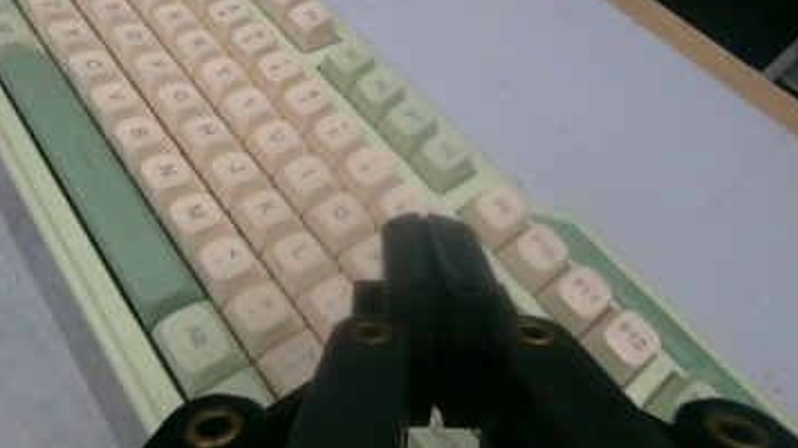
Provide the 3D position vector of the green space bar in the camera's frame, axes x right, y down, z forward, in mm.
(-62, 11, 135)
